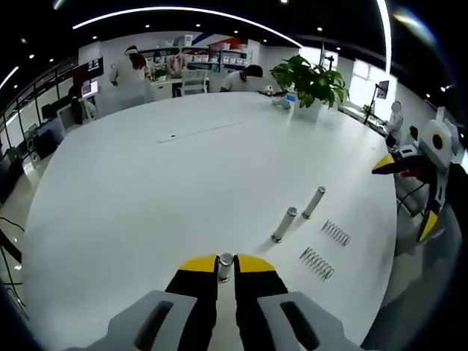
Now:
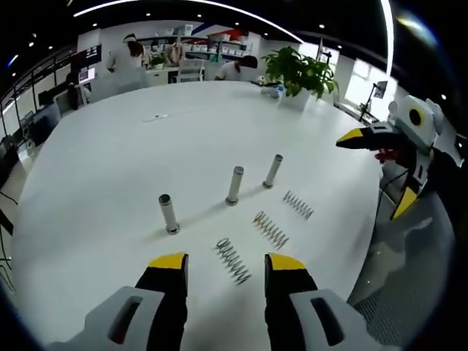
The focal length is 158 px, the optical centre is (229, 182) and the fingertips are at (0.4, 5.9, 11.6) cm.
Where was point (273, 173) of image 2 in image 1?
[313, 204]
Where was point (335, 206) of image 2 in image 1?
[364, 227]
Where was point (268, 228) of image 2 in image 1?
[314, 262]
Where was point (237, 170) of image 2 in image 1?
[291, 212]
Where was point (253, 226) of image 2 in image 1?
[301, 263]
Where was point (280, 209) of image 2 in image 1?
[321, 240]
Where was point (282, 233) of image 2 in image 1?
[327, 265]
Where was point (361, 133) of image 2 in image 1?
[392, 159]
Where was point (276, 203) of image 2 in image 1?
[316, 234]
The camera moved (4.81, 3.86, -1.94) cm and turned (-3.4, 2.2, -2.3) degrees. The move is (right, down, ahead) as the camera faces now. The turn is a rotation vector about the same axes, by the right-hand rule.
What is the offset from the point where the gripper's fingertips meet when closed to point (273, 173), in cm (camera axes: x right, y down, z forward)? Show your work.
Match in image 1: (313, 204)
Lens distortion: too large to triangulate
Depth by eye ~ 22.8 cm
Right of the camera = (x - centre x) * depth / focal length = (273 - 229) * 22.8 / 158 = 6.3 cm
Down from the camera = (y - centre y) * depth / focal length = (173 - 182) * 22.8 / 158 = -1.3 cm
Offset = (right, down, depth) - fingertips = (6.3, -1.3, 22.8) - (0.4, 5.9, 11.6) = (5.9, -7.2, 11.2) cm
Would closing now pinch that exact spot? no
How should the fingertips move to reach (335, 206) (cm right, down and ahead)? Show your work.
Match in image 1: (364, 227)
Lens distortion: too large to triangulate
Depth by eye ~ 23.8 cm
Right of the camera ~ 19.3 cm
Down from the camera ~ 4.2 cm
Offset = (right, down, depth) - fingertips = (19.3, 4.2, 23.8) - (0.4, 5.9, 11.6) = (18.9, -1.7, 12.2) cm
Would closing now pinch that exact spot? no
